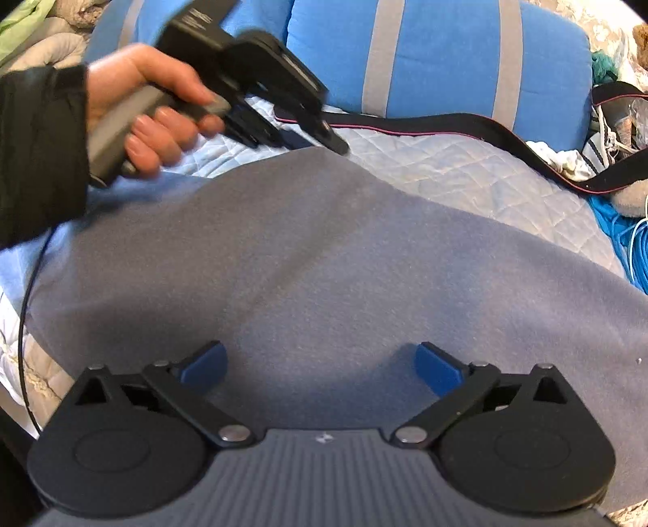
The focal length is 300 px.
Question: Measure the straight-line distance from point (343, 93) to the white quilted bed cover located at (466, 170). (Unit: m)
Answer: 0.268

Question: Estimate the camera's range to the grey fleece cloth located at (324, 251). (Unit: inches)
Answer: 6.9

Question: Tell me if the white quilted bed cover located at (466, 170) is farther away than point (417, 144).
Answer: no

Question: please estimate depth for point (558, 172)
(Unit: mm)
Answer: 355

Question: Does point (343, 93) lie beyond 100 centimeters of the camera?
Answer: no

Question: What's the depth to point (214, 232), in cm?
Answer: 18.2

